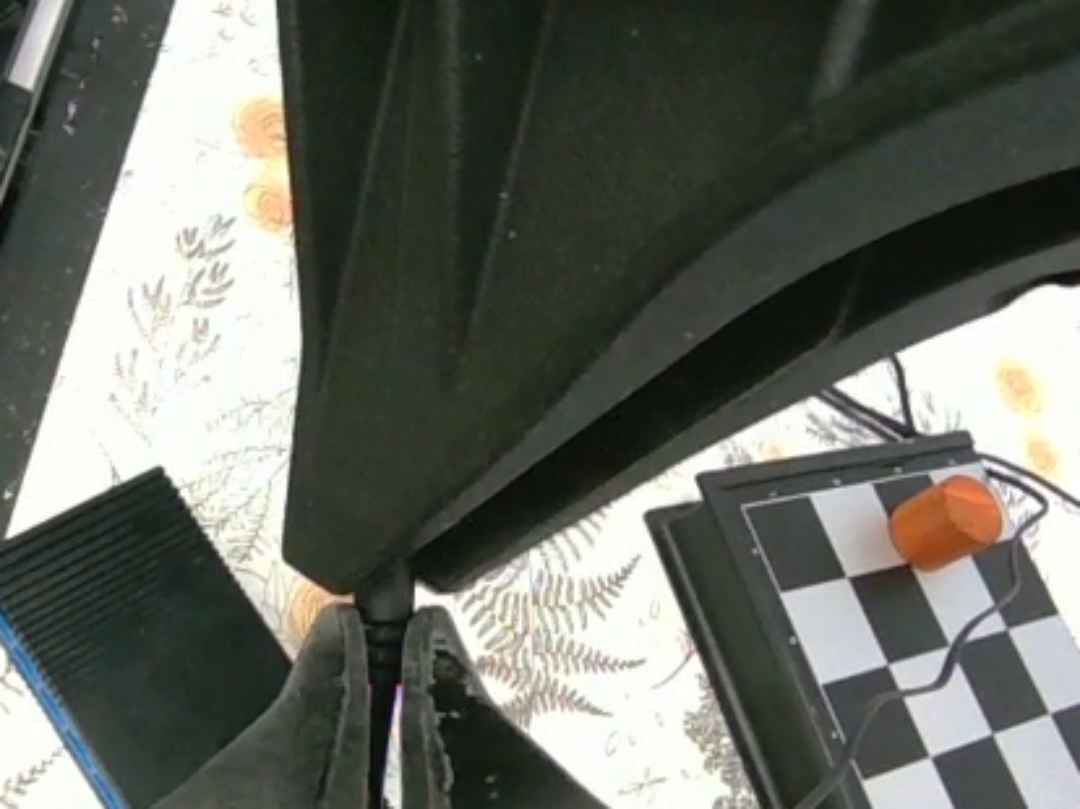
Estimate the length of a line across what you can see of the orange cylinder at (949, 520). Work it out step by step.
Actual size ≈ 4.0 cm
Edge pixels: (896, 547), (994, 498)
Apparent size = √((994 − 896)² + (547 − 498)²) = 110 px
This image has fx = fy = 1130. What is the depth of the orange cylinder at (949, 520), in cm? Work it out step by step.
Distance = focal length × actual size / apparent size = 1130 × 4.0 / 110 = 41.1 cm
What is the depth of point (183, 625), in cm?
33.9
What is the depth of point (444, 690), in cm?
10.9
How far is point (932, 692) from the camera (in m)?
0.421
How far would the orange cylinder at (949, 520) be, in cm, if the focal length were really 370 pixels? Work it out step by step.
Distance = focal length × actual size / apparent size = 370 × 4.0 / 110 = 13.5 cm
